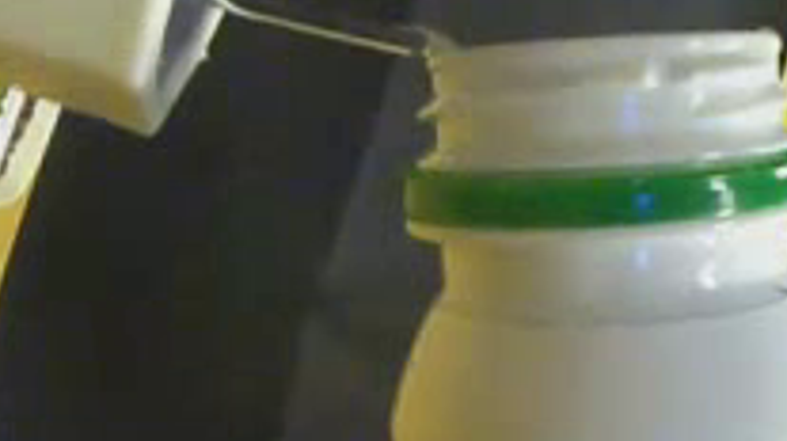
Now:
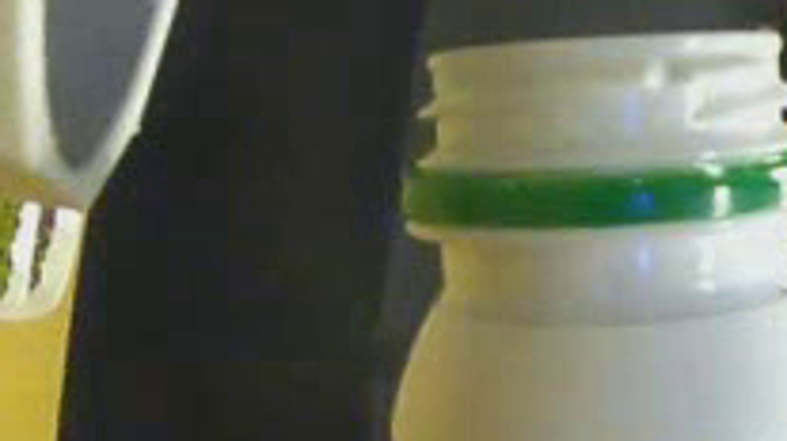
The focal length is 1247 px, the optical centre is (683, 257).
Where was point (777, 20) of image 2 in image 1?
[779, 35]
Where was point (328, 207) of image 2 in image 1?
[298, 132]
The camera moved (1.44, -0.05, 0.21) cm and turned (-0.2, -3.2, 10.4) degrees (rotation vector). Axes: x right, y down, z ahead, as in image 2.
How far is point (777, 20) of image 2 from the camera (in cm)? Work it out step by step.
Same point in image 1: (779, 35)
Lens distortion: too large to triangulate
Depth by eye ~ 97.0 cm
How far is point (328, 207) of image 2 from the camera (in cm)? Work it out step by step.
Same point in image 1: (298, 132)
Lens distortion: too large to triangulate
Depth by eye ~ 82.1 cm
